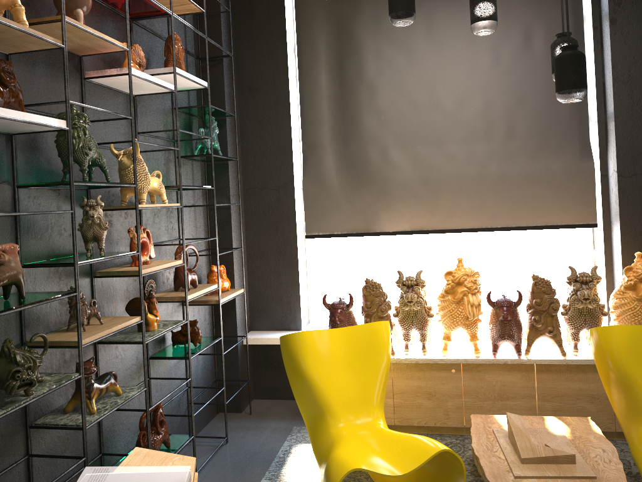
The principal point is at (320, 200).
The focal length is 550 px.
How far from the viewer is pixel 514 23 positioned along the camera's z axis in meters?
4.12

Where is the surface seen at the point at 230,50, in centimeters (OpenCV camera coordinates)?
(-72, -120, 443)

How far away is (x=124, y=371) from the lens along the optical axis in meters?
3.05

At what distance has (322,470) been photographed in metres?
2.71

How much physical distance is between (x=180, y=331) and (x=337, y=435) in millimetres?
1242

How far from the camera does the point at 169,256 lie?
3636mm

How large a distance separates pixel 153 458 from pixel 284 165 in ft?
8.68

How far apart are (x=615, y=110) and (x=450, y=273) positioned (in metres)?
1.61

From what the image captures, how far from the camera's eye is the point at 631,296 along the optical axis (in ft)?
11.0

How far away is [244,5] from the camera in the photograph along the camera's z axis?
179 inches

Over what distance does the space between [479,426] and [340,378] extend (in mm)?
816

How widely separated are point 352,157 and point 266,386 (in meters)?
1.99

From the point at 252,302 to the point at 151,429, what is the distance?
166 cm

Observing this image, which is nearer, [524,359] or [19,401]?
[19,401]

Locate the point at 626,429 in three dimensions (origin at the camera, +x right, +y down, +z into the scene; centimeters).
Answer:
(154, 116, 281)

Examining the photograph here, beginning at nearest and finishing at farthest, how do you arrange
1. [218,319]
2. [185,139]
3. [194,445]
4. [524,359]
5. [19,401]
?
[19,401]
[194,445]
[524,359]
[185,139]
[218,319]

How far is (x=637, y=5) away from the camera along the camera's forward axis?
376 centimetres

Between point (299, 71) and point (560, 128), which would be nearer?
point (560, 128)

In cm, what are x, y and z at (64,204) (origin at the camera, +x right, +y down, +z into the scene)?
(-122, 2, 263)

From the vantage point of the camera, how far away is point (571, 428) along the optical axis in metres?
2.97

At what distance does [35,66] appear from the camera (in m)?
2.48

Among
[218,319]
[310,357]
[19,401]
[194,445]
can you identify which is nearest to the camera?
[19,401]
